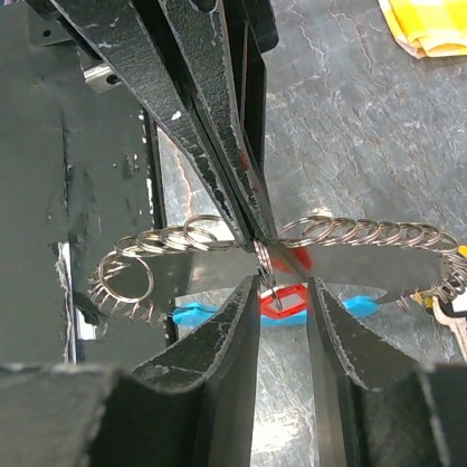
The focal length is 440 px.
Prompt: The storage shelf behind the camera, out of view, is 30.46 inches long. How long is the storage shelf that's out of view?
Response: 30.46 inches

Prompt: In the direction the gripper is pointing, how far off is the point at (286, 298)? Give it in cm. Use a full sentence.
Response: The axial distance from the jaws to the point at (286, 298) is 1.5 centimetres.

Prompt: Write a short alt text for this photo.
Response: A black robot gripper reaches down towards a coil of metal rings above a grey surface.

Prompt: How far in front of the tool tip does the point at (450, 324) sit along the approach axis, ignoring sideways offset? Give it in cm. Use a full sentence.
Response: Depth-wise, along the approach, the point at (450, 324) lies in front of the fingers by 4.3 centimetres.

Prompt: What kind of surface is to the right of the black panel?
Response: A grey, marbled or stone-like surface

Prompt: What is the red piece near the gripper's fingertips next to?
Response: It is next to a bright blue strip, which runs behind it.

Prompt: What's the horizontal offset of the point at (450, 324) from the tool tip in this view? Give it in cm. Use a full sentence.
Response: In the left-right direction, the point at (450, 324) is displaced from the claw by 9.8 centimetres to the right.

